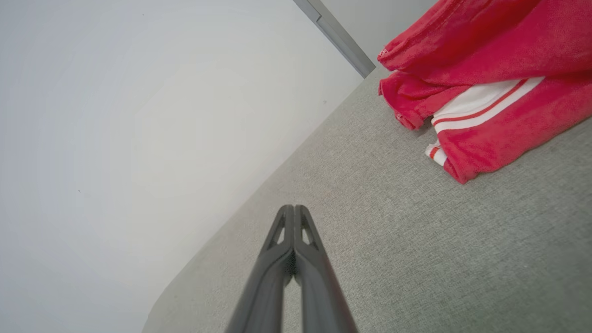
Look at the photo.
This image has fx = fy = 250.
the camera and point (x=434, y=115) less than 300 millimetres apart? yes
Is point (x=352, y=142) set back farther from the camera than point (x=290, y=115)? no
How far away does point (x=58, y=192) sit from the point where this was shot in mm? 547
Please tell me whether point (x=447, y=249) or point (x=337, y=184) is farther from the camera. point (x=337, y=184)
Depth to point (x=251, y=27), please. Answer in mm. 527
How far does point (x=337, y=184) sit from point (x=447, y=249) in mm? 131
